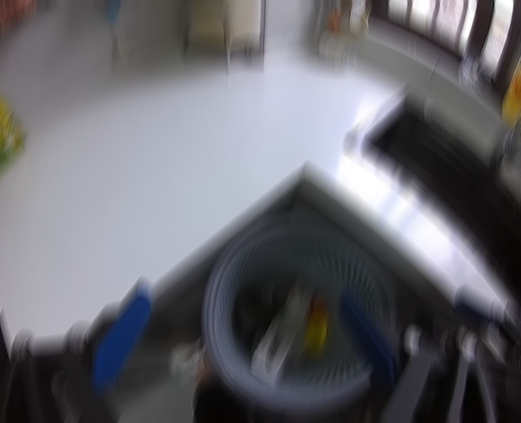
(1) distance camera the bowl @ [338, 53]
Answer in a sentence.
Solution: Judging by eye, the bowl @ [338, 53] is 52.3cm from the camera.
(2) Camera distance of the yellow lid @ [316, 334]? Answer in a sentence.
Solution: From where the picture was taken, the yellow lid @ [316, 334] is about 44.1cm away.
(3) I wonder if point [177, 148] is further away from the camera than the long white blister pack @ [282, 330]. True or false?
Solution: False
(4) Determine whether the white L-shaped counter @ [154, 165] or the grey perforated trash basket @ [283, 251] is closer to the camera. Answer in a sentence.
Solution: Of the white L-shaped counter @ [154, 165] and the grey perforated trash basket @ [283, 251], nearest the camera position is the white L-shaped counter.
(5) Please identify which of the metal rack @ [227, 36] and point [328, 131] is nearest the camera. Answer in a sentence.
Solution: Looking at the metal rack @ [227, 36] and point [328, 131], what sits nearer the lens is point [328, 131].
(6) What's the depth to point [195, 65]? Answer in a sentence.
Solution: From the lens, point [195, 65] is about 52.2cm away.
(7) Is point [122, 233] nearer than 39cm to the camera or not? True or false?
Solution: True
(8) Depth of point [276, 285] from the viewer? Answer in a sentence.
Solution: In camera coordinates, point [276, 285] has a depth of 51.1cm.
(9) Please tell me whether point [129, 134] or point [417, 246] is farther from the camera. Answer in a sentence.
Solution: Between point [129, 134] and point [417, 246], the object deeper in the scene is point [129, 134].
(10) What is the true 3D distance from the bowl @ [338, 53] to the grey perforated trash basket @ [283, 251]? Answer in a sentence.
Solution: In the real scene, the bowl @ [338, 53] and the grey perforated trash basket @ [283, 251] are separated by 55.9cm, point to point.
